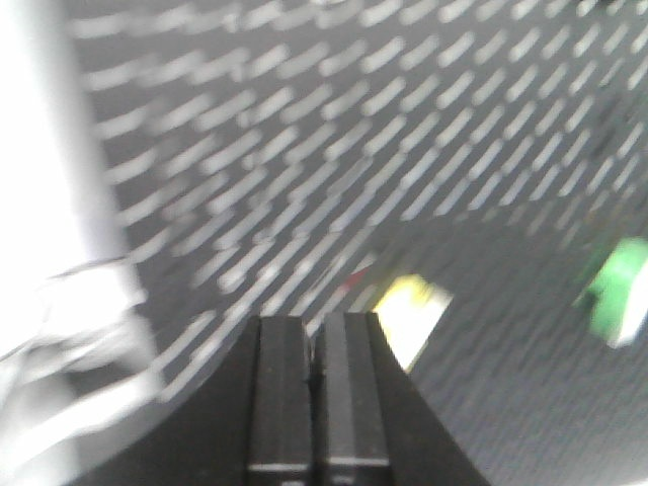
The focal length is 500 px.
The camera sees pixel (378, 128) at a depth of 21.4 cm.
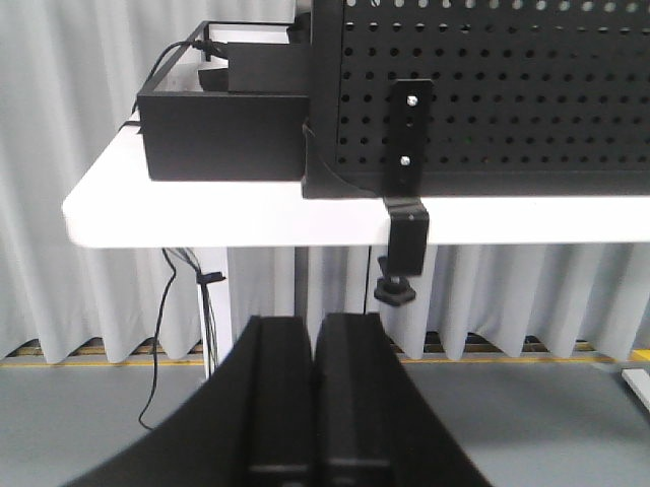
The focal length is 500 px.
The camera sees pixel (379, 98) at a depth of 36.6 cm.
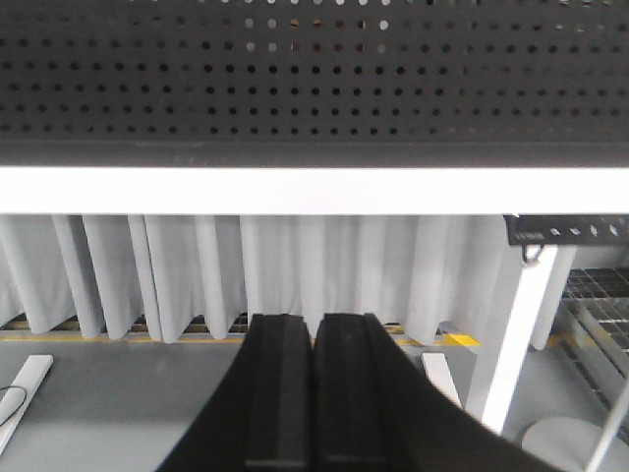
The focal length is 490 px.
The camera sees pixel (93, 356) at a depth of 136.2 cm.
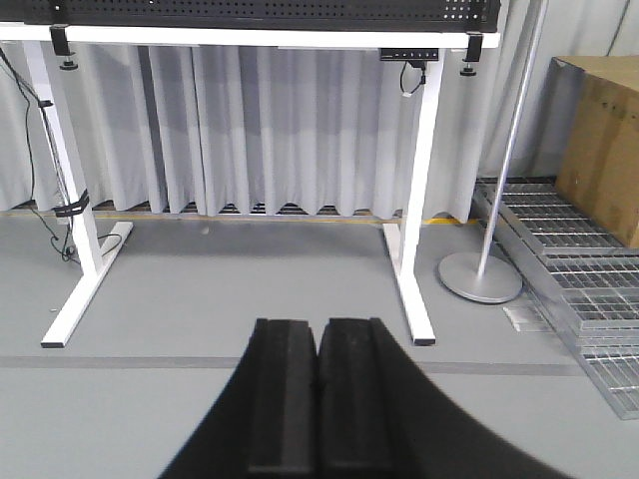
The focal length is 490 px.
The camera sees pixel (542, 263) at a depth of 158.4 cm.
